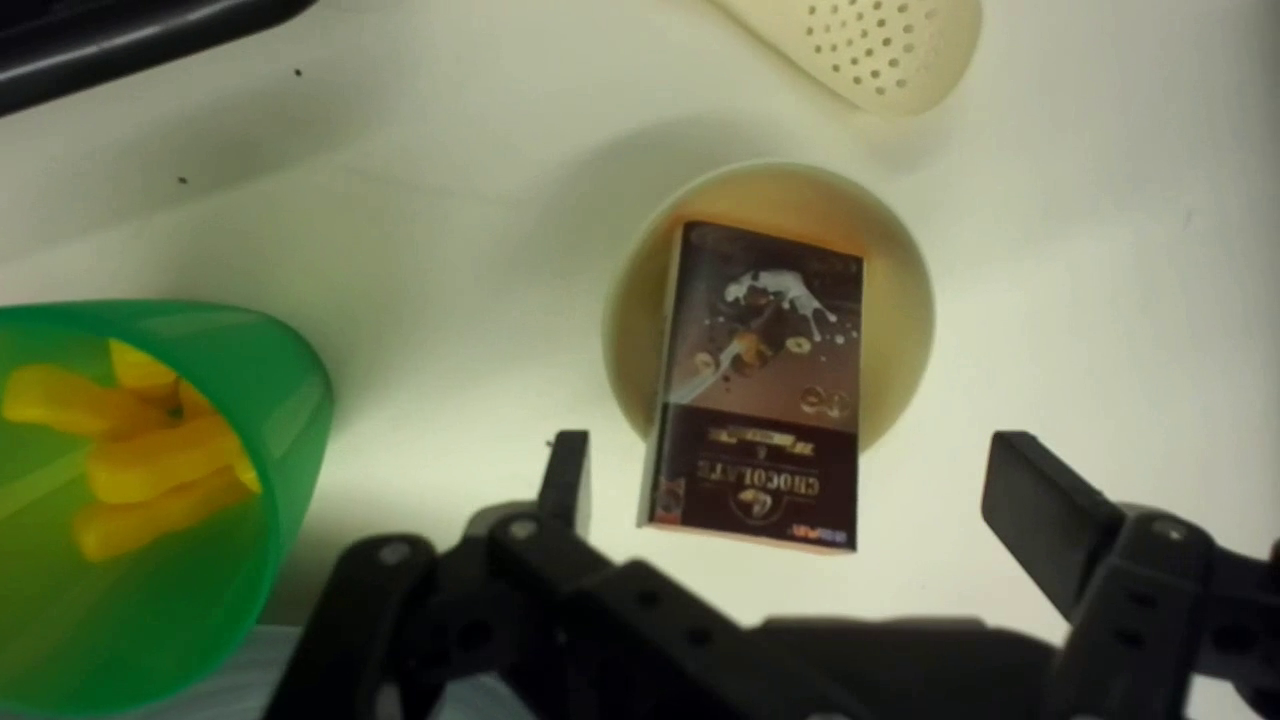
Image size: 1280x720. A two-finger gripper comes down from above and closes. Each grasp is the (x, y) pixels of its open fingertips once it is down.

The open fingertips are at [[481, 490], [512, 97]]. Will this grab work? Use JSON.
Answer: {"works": false, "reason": "misses"}

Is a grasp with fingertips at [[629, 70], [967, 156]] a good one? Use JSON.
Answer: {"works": false, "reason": "slips"}

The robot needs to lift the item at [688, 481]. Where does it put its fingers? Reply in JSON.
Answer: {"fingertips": [[593, 292], [947, 358]]}

